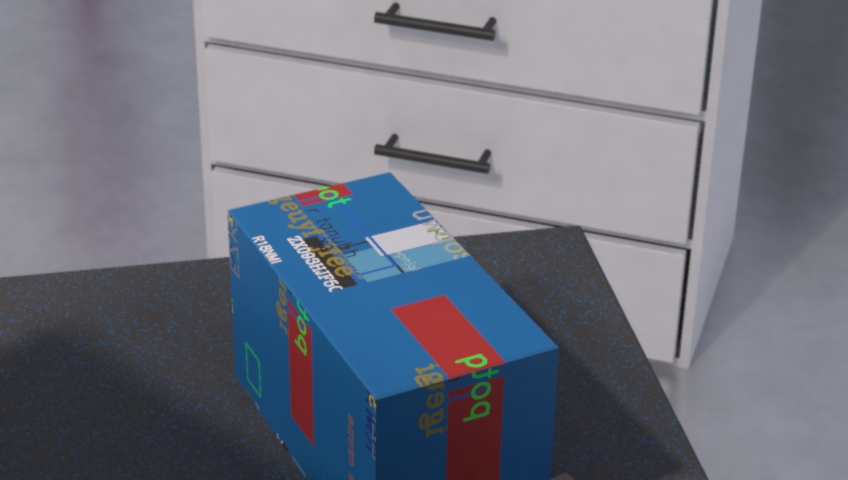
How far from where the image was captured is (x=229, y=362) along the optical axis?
73.3 cm

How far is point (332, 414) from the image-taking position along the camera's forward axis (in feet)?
2.06

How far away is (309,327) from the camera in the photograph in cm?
62.9

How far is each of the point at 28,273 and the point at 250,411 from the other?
4.419 ft

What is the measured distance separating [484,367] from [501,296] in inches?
1.64

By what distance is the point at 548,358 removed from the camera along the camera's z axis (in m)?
0.61

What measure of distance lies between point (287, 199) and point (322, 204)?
0.01m

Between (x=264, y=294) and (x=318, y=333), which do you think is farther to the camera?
(x=264, y=294)

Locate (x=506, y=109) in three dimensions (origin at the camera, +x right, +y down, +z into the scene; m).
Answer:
(0.079, -0.125, 1.770)

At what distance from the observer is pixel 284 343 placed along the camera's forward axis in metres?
0.66

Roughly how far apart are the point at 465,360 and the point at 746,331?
1365 millimetres

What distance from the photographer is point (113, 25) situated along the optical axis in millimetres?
2533

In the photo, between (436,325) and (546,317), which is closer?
(436,325)

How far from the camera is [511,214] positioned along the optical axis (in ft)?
6.05

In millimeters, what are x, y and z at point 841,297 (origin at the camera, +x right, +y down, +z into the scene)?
(450, 62, 1986)

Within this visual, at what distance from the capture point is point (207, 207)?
6.422 ft
